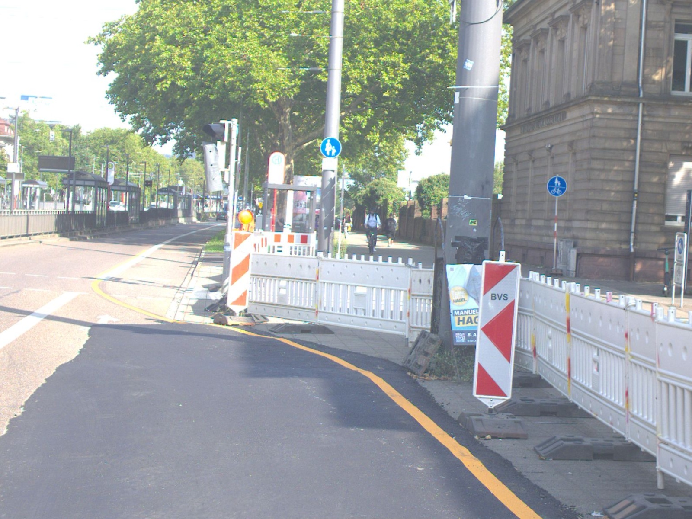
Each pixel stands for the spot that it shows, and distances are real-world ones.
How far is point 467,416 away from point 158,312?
35.8ft

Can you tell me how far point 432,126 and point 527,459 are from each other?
68434 millimetres

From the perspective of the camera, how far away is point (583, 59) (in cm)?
4740

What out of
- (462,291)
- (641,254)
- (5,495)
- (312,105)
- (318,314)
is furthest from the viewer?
(312,105)

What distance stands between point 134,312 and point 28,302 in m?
1.63

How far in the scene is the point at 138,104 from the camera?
224ft

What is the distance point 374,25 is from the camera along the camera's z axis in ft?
186

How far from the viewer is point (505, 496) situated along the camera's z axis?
837 centimetres

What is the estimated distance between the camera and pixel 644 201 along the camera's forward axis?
43251 mm

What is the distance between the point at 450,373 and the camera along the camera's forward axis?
14.9 metres

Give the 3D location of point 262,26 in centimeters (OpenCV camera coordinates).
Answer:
(-314, -875, 5593)

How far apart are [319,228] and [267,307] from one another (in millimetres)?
20994

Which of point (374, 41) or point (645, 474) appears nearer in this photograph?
point (645, 474)

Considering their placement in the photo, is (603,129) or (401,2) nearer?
(603,129)

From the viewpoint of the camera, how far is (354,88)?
6835 centimetres

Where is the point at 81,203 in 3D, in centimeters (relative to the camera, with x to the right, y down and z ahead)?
(-1179, -249, 6618)

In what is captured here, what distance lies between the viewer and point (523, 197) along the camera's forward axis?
56987 mm

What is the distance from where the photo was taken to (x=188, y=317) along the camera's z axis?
21.5 m

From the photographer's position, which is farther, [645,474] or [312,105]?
[312,105]

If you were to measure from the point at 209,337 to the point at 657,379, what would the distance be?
8.73 metres

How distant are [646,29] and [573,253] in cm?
698

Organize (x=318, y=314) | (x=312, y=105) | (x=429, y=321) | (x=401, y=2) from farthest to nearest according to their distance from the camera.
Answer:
(x=312, y=105) → (x=401, y=2) → (x=318, y=314) → (x=429, y=321)

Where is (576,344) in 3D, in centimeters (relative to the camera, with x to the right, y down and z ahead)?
(191, 70, 1230)
